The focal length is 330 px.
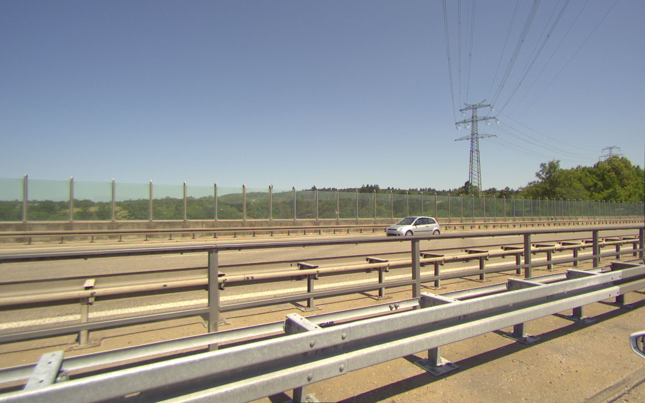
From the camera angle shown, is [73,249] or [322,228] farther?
[322,228]

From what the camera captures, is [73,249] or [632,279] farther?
[73,249]

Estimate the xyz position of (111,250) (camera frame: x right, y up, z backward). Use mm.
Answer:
(-8701, -1832, -13466)

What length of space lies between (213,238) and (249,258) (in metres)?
10.8

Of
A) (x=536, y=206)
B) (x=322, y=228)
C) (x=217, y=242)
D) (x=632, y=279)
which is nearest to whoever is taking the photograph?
(x=632, y=279)

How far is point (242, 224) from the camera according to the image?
23.6 m

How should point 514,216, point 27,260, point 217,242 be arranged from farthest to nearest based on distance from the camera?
point 514,216 > point 217,242 > point 27,260

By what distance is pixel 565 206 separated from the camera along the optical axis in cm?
4849

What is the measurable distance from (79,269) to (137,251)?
169 inches

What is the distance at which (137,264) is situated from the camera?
32.0 ft

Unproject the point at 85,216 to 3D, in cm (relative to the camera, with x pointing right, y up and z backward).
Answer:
(-1388, -68, -1919)

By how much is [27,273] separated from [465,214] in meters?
36.3

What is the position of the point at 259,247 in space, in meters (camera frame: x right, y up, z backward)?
(-2.93, -1.87, -14.80)

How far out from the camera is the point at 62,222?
18.5 meters

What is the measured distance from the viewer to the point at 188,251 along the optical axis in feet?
42.9

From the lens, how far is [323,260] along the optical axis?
10.3 m

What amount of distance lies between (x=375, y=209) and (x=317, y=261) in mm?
20540

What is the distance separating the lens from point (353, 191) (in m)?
29.2

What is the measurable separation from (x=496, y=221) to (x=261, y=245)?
31.1 metres

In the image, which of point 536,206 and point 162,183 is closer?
point 162,183

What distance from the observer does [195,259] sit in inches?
419

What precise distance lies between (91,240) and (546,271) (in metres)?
20.7

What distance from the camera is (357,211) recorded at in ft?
95.0
